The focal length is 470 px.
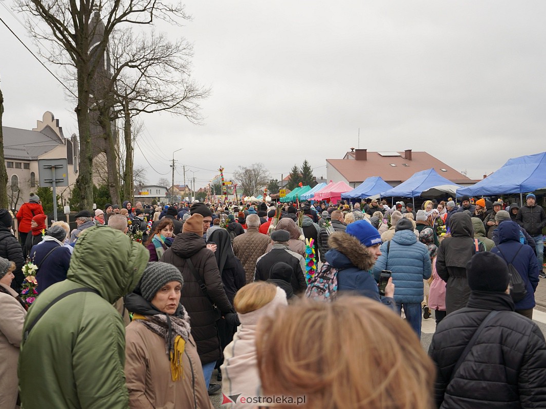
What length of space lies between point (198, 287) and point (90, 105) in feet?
70.0

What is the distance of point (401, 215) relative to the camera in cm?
935

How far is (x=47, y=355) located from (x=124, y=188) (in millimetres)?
34766

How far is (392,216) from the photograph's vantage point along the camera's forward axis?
865 centimetres

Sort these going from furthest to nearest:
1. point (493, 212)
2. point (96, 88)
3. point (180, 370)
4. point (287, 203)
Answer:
point (287, 203), point (96, 88), point (493, 212), point (180, 370)

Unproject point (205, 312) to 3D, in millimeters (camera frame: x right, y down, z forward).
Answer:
(-656, 1053, 4585)

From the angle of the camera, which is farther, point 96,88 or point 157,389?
point 96,88

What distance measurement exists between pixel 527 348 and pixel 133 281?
88.9 inches

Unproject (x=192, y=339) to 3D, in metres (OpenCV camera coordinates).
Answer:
(-0.56, 0.95, 3.29)

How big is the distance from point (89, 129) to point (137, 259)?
1798 centimetres

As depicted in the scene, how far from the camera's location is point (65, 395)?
228 centimetres

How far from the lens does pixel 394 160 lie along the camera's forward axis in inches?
2544

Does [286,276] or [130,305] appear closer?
[130,305]

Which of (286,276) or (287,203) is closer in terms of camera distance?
(286,276)

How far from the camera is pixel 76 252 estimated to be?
2.46 meters

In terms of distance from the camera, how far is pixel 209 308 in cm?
461

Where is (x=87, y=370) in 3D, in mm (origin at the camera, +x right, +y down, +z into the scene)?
(-889, 795, 2233)

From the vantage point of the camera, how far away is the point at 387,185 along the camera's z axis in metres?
29.7

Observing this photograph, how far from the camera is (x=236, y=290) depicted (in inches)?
230

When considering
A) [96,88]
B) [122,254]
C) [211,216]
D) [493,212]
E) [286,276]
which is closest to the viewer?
[122,254]

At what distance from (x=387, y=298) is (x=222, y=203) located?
40.2 m

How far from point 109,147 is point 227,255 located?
2029 cm

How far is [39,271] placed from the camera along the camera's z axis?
5779mm
